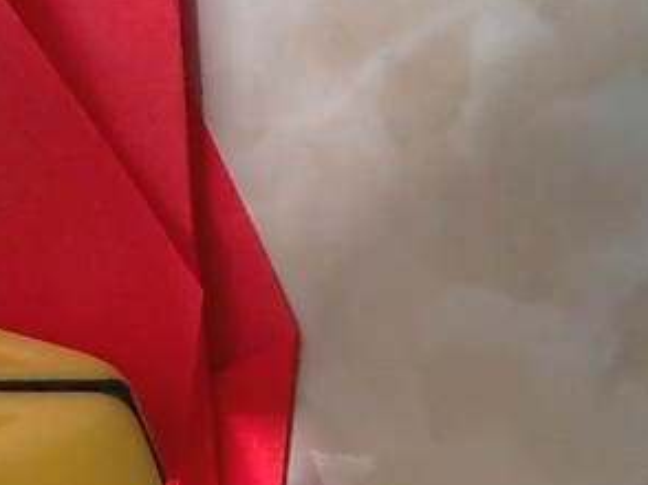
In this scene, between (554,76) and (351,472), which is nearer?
(554,76)

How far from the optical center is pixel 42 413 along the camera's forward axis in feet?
0.255

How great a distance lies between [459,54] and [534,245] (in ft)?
0.048

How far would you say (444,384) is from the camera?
0.234 feet

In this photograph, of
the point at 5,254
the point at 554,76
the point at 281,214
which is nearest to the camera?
the point at 554,76

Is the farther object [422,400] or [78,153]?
[78,153]

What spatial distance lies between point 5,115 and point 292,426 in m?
0.050

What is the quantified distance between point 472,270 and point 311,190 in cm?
1.8

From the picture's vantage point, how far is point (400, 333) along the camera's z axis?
74 millimetres

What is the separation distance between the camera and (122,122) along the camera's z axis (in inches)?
3.54

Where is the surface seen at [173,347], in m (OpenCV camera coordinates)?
(-0.016, 0.011, 0.092)

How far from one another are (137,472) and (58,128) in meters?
0.039

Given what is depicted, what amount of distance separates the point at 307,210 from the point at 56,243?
0.038 metres

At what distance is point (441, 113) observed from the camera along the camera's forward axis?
65mm

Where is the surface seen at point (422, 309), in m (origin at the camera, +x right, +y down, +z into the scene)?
(0.008, 0.006, 0.071)

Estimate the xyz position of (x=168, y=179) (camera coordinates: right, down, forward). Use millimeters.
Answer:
(-16, -6, 87)

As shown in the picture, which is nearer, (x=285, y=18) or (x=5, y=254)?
(x=285, y=18)

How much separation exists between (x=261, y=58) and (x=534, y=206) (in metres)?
0.030

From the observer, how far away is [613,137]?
56 mm

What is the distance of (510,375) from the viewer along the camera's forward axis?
0.218 ft

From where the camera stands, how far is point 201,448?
0.306ft

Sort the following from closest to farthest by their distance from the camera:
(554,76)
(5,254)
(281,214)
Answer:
(554,76)
(281,214)
(5,254)

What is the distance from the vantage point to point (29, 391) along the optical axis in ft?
0.272
